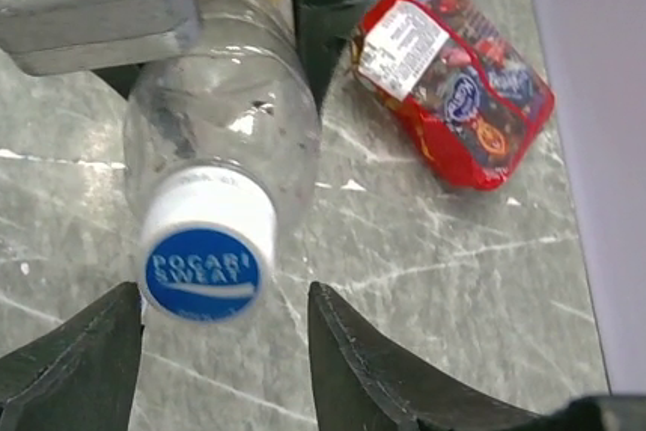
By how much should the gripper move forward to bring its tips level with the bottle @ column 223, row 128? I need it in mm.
23 mm

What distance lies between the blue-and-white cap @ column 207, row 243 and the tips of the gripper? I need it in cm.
3.5 cm

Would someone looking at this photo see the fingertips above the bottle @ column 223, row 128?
no

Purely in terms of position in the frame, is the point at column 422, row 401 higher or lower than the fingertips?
lower

